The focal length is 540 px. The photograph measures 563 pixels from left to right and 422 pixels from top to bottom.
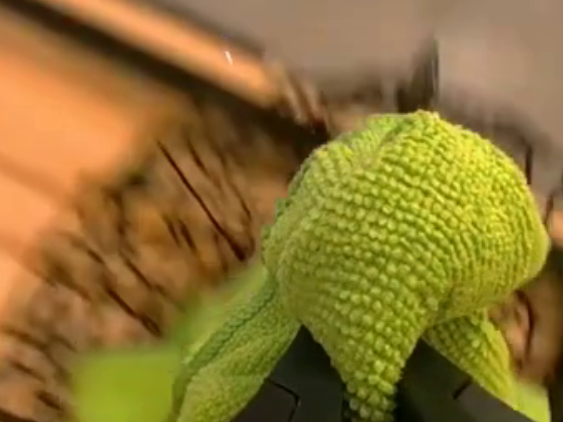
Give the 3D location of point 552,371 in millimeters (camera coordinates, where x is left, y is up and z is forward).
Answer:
(-175, -104, 332)

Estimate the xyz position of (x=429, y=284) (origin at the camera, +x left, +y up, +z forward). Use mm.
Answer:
(-22, -11, 79)

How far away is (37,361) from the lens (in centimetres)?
33.9

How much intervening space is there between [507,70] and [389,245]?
1.360m

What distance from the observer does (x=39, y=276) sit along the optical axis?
1.151ft

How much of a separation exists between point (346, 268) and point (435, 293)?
0.046 ft

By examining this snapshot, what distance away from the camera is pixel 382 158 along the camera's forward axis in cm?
8.6

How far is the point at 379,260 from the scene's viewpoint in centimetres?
7.9

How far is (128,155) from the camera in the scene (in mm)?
367

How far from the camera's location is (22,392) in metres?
0.335

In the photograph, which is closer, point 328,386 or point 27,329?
point 328,386

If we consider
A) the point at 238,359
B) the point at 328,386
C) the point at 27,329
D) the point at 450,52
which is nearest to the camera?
the point at 328,386

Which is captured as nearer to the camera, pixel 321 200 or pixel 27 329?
pixel 321 200

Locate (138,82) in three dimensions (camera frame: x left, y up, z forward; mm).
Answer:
(96, 87, 377)

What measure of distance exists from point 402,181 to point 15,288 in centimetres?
33.1

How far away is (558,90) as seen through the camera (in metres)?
1.273

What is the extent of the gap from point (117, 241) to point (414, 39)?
3.713 feet

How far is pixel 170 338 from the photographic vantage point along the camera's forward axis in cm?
33.9

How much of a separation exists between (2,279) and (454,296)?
34.0 centimetres

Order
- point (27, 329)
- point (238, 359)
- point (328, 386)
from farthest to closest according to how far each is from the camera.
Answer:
point (27, 329), point (238, 359), point (328, 386)

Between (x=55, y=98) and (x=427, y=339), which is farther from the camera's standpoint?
(x=55, y=98)

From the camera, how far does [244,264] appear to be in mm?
351

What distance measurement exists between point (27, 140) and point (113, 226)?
84 millimetres
